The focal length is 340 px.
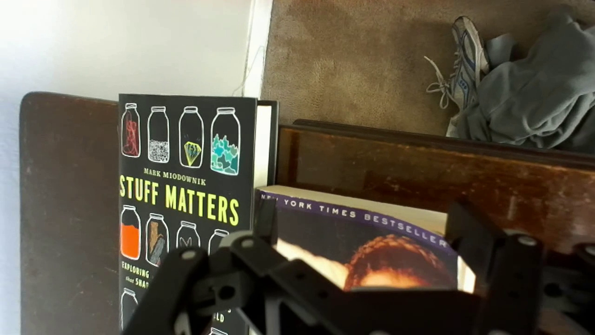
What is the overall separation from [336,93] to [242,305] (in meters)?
1.042

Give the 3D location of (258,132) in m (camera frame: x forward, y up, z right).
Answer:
(0.219, 0.024, -0.027)

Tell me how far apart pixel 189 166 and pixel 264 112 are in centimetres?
7.3

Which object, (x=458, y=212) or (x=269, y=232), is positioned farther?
(x=458, y=212)

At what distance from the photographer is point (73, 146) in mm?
371

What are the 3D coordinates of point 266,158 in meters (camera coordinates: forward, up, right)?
(0.229, 0.007, -0.023)

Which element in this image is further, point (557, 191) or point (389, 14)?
point (389, 14)

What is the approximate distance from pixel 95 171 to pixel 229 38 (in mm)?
830

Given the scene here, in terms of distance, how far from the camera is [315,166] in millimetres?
231

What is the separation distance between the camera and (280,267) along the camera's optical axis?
9.7cm

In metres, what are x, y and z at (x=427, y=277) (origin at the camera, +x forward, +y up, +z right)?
(0.177, -0.056, 0.066)

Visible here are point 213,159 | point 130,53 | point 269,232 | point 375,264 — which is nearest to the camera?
point 269,232

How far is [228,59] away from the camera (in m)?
1.092

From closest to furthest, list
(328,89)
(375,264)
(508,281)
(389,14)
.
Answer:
1. (508,281)
2. (375,264)
3. (389,14)
4. (328,89)

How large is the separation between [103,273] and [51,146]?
0.160 metres

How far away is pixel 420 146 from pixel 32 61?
0.729 meters

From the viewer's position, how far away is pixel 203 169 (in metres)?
0.243

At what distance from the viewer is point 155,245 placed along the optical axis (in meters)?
0.279

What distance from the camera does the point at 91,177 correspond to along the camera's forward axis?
359 millimetres

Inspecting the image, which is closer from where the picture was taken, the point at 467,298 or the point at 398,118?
the point at 467,298

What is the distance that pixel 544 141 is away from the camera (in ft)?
2.306

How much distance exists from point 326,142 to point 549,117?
2.096ft

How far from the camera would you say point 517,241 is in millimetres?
117
